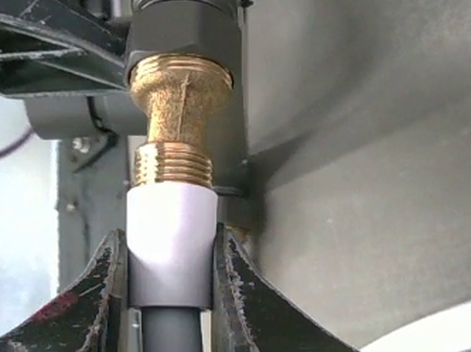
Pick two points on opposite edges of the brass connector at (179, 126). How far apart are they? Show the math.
Physical size: about 2.9 cm
Edges: (177, 180), (182, 56)
Size in pixels = sqrt((182 - 177)^2 + (180 - 56)^2) = 124 px
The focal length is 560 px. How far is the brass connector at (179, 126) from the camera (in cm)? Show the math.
Depth = focal length * physical size / size in pixels = 560 * 2.9 / 124 = 13.1 cm
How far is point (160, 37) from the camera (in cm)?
13.2
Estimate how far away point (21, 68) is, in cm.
19.8
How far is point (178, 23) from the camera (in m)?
0.132
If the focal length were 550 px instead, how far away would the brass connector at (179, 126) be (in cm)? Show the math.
Depth = focal length * physical size / size in pixels = 550 * 2.9 / 124 = 12.9 cm
